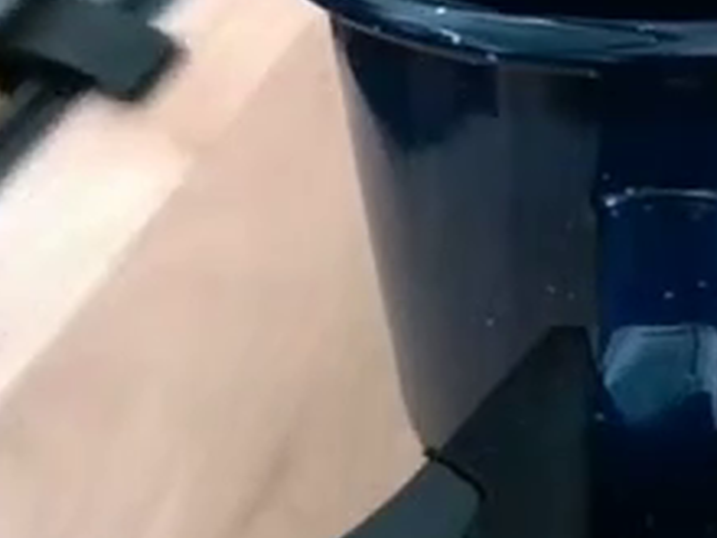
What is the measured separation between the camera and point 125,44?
12.91 inches

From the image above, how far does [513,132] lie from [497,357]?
1.44 inches

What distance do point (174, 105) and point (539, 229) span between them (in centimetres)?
22.6

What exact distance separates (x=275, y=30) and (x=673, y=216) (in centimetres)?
25.4

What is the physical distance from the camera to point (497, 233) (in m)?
0.116

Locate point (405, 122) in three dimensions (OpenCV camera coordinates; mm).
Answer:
(6, -16, 117)

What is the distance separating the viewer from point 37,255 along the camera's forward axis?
0.974ft

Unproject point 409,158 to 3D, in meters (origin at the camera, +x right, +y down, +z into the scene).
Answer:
(0.006, -0.013, 0.121)

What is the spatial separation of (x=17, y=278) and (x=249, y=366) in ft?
0.224

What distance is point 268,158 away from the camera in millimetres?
306

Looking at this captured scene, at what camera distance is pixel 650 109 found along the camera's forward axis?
0.095 m

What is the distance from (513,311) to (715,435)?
38 millimetres

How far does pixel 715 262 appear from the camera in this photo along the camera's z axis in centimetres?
9.4

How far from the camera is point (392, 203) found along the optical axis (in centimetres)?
13.1

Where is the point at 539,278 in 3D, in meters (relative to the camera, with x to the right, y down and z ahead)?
(0.020, 0.001, 0.117)

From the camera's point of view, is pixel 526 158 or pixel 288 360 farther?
pixel 288 360

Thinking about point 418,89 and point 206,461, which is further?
point 206,461

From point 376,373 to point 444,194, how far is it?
5.92 inches

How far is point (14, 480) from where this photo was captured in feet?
0.861

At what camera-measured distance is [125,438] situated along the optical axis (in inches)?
10.40
